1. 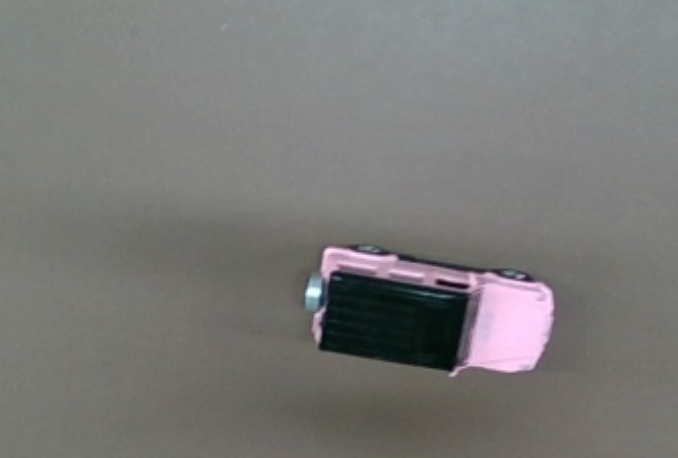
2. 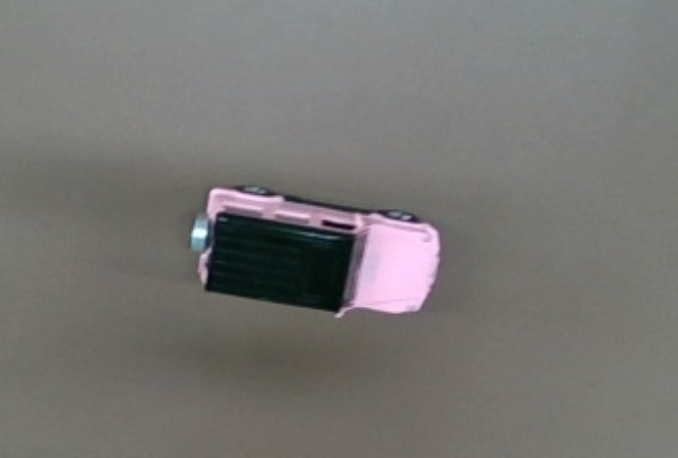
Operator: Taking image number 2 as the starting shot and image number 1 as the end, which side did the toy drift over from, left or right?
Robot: left
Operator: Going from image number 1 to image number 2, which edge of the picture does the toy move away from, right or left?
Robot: right
